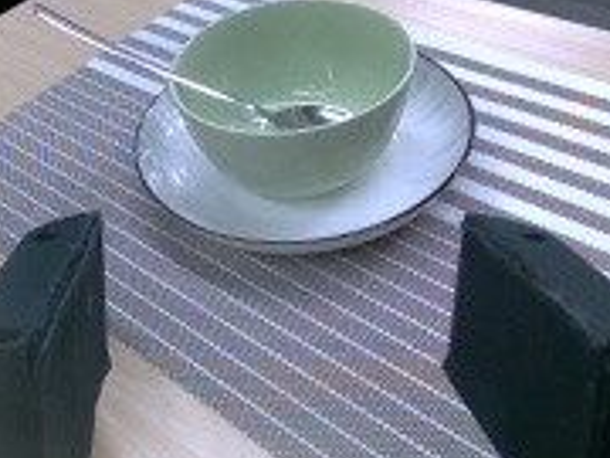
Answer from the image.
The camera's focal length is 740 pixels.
Measured from the camera, the farther of the point at x=482, y=93 and the point at x=310, y=144 is the point at x=482, y=93.
The camera is separated from the point at x=479, y=201 by thirty-nine centimetres.
In camera coordinates, the point at x=225, y=161 has a depth of thirty-five centimetres.
